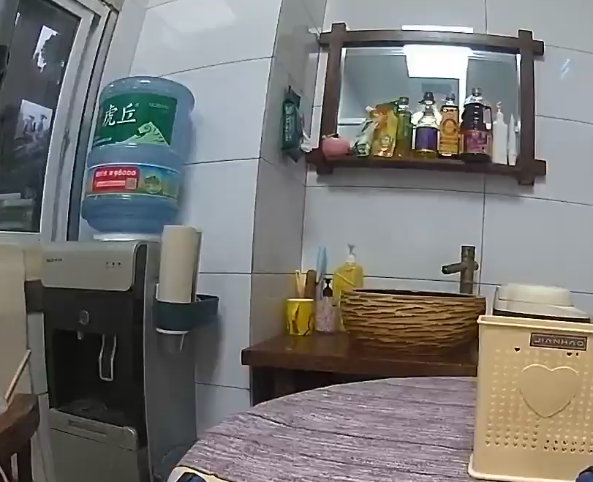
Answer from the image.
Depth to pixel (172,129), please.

107.7 cm

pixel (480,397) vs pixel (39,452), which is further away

Pixel (39,452)

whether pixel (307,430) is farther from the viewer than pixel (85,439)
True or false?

False

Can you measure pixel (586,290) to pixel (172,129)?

131.8 cm

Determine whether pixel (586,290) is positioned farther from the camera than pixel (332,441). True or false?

True

